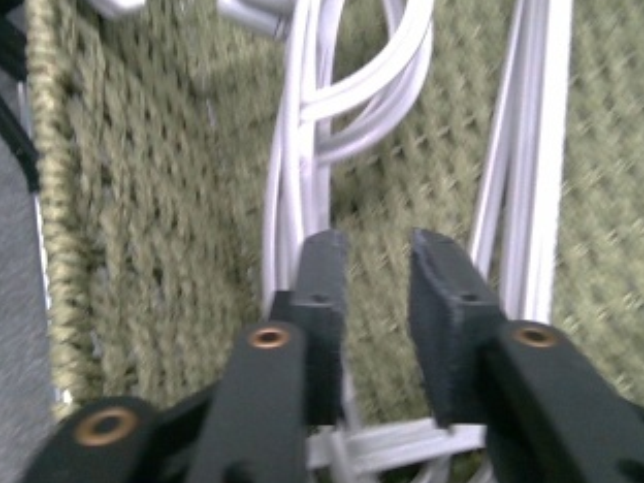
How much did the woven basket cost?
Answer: Can't tell from the photo.
Between the basket near column 149, row 201 and the spot at column 166, row 83, which is further from where the shot was taken? Reply in plain English.
Answer: Out of the spot at column 166, row 83 and the basket near column 149, row 201, the one further from the camera is the spot at column 166, row 83.
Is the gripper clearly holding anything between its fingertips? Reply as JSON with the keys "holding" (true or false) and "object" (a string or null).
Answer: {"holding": false, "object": null}
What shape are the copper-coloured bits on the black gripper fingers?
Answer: Round, like rings.
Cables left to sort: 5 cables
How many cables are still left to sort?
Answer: 5 cables
